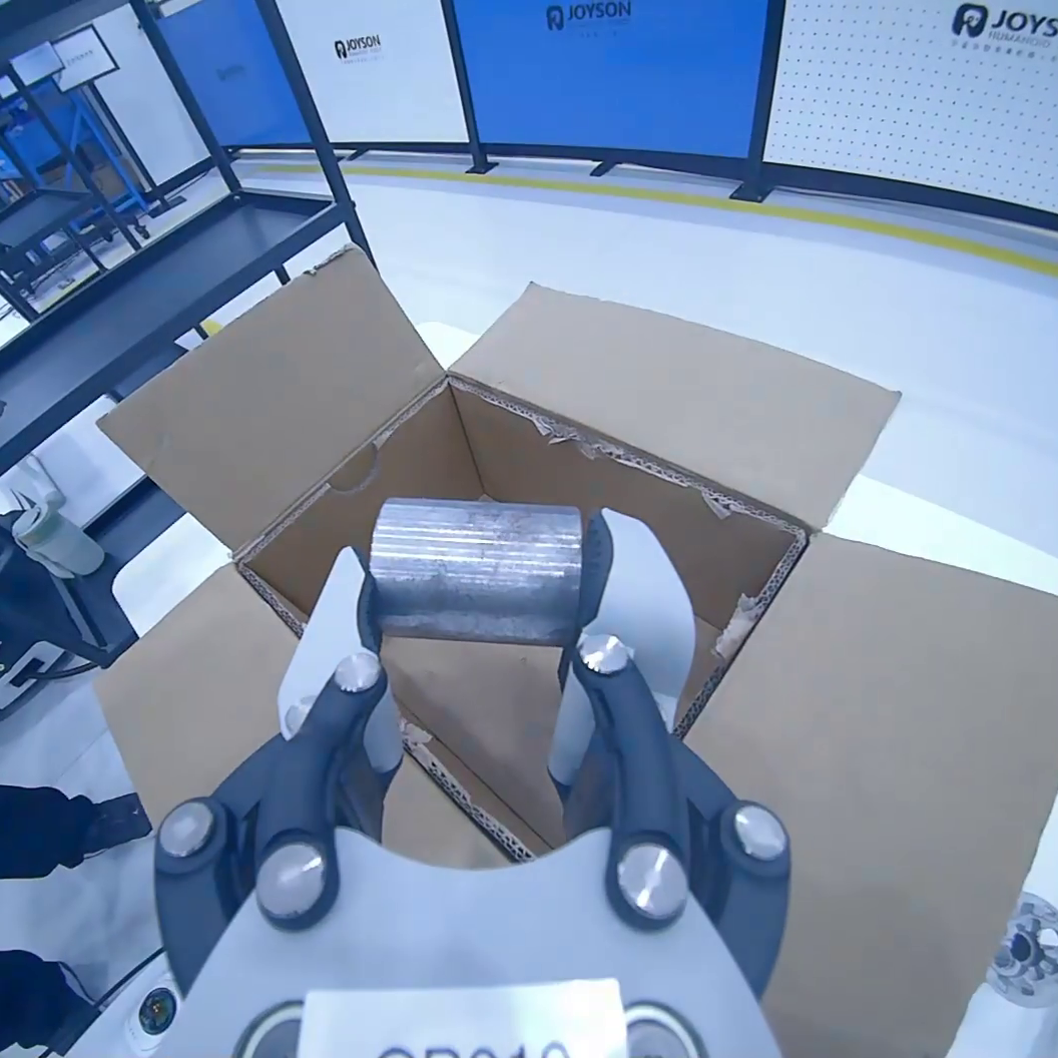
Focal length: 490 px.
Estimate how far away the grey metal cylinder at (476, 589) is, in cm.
11.6
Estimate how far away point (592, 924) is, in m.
0.052
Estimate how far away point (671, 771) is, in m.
0.067
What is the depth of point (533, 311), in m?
0.418
